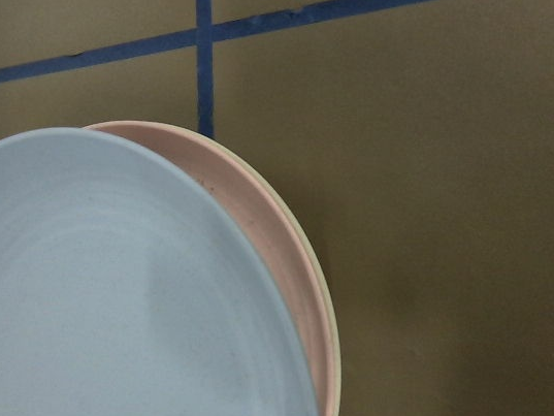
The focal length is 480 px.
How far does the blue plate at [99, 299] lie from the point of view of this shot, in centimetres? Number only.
20.0
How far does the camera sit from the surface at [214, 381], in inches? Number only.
7.3
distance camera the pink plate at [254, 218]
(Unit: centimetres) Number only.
21.8
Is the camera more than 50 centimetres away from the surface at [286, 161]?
No
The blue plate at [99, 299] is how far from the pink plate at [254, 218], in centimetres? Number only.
7.4
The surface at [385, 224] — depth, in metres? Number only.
0.222
